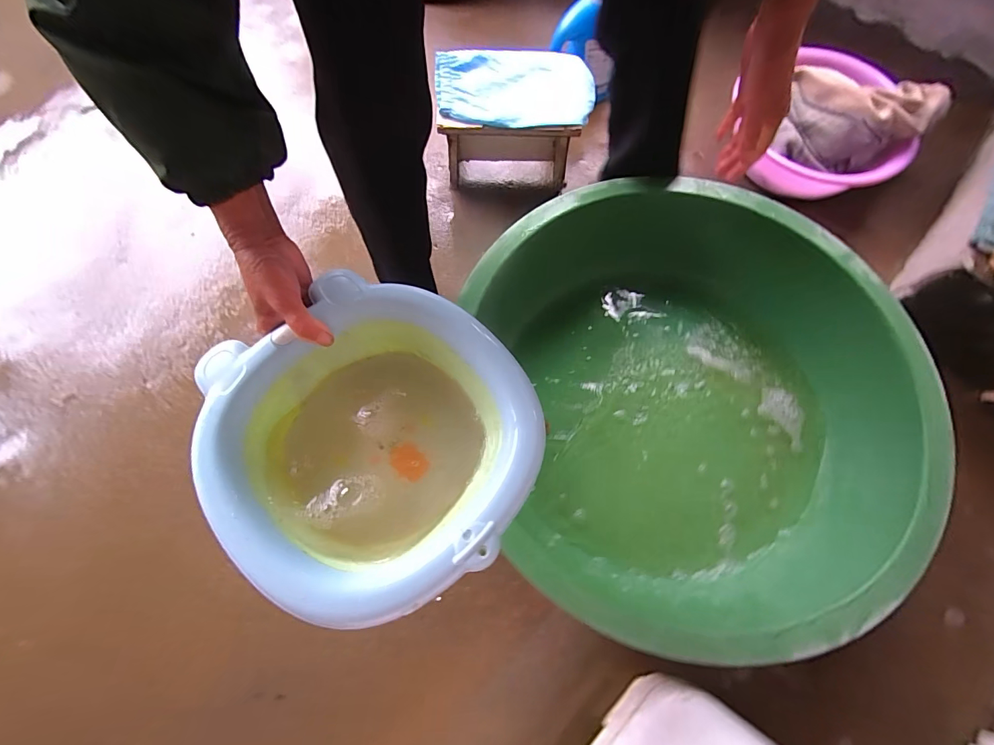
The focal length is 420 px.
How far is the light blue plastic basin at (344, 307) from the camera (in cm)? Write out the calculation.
Endpoints: (348, 270), (348, 630)
Actual size ≈ 34.0 cm
Size in pixels = 630 - 270 = 360 px
Depth = focal length · actual size / size in pixels = 420 · 34.0 / 360 = 39.7 cm
